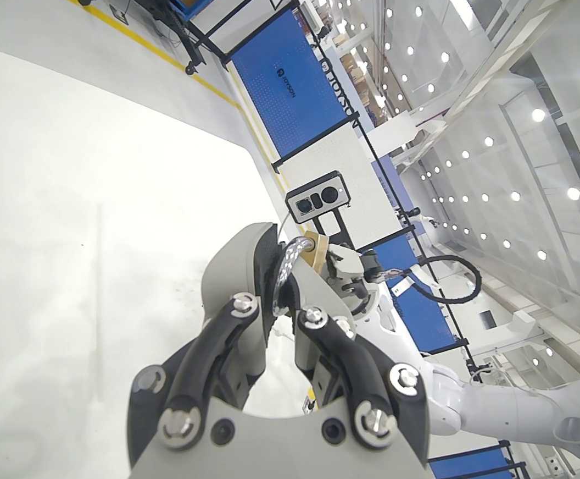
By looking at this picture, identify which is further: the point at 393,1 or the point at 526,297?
the point at 526,297

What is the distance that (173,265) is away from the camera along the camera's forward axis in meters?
0.34

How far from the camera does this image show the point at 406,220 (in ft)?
9.71

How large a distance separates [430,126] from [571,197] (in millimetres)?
2800

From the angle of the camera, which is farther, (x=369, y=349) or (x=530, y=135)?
(x=530, y=135)

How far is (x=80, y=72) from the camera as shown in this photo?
3.928 feet

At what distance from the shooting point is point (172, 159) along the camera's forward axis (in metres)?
0.43

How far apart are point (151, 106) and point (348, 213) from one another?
2231mm

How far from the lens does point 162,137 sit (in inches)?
16.73

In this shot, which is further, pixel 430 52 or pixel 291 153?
pixel 430 52

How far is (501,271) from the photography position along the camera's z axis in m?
6.00

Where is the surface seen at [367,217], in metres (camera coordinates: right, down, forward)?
(0.894, -0.254, 3.069)

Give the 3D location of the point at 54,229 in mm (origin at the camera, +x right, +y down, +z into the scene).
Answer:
(-215, -10, 228)

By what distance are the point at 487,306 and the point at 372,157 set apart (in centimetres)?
468.3

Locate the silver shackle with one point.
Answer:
(288, 259)

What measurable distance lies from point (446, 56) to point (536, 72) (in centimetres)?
157.9

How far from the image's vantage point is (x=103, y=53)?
140.2cm

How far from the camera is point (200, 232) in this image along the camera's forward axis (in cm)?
41.4
